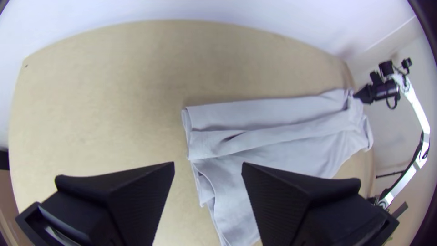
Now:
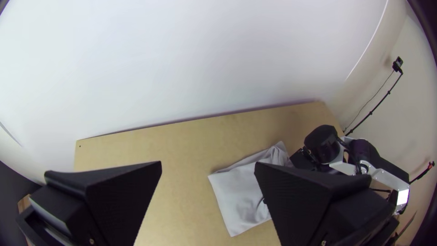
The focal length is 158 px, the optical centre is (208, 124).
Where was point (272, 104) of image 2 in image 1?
[310, 42]
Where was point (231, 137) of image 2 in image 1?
[285, 60]
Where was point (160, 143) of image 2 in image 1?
[179, 43]
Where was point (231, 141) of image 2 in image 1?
[286, 66]
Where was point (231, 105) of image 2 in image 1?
[280, 22]
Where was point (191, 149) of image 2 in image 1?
[236, 62]
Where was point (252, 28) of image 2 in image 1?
out of view
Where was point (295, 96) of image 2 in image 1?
[330, 43]
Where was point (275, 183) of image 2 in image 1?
on the gripper
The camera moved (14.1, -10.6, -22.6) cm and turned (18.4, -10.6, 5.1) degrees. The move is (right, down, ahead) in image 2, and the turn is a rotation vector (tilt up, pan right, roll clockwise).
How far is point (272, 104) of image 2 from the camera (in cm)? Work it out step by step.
Same point in image 1: (310, 42)
Lens distortion: too large to triangulate
Estimated depth ≈ 64.7 cm
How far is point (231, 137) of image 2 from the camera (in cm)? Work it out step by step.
Same point in image 1: (285, 60)
Lens distortion: too large to triangulate
Estimated depth ≈ 52.5 cm
